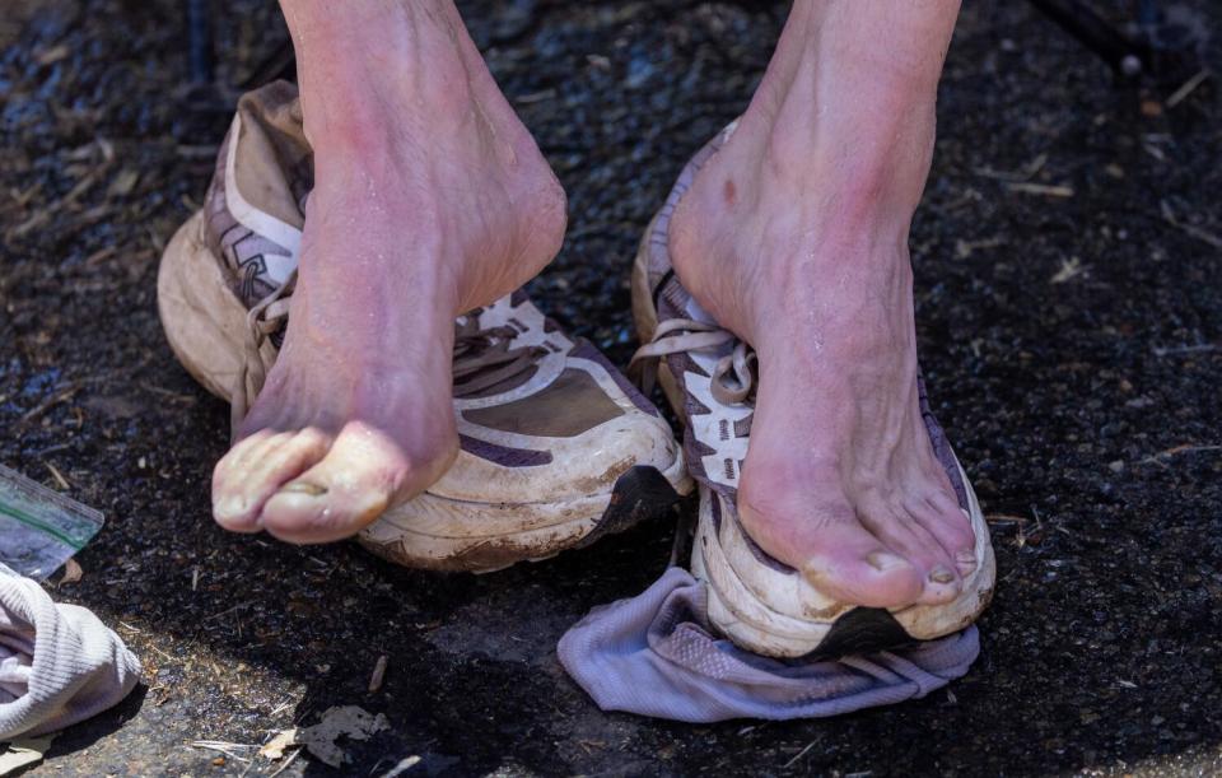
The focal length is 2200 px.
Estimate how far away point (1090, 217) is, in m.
1.18
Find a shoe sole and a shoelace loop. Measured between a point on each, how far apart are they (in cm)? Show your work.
Shoe sole: at (428, 511), depth ≈ 90.4 cm
Shoelace loop: at (696, 340), depth ≈ 96.1 cm
Gap in the image plane ≈ 13.3 cm
Depth gap = 96.1 - 90.4 = 5.7 cm
Straight-line distance = √(gap in the image plane² + depth gap²) = √(13.3² + 5.7²) = 14.5 cm
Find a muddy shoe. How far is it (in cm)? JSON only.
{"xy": [717, 461], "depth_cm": 90.7}
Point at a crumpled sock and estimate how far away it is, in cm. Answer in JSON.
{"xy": [726, 674], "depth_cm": 84.5}
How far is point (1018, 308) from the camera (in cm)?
110.3
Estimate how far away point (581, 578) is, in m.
0.93
